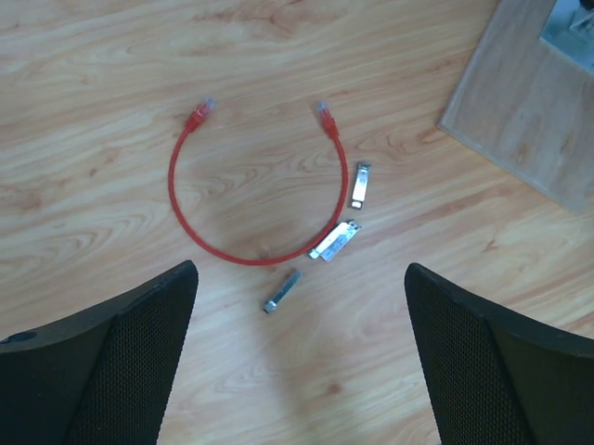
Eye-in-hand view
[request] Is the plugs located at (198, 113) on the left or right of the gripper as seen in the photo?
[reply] left
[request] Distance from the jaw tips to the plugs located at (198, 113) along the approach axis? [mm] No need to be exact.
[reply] 271
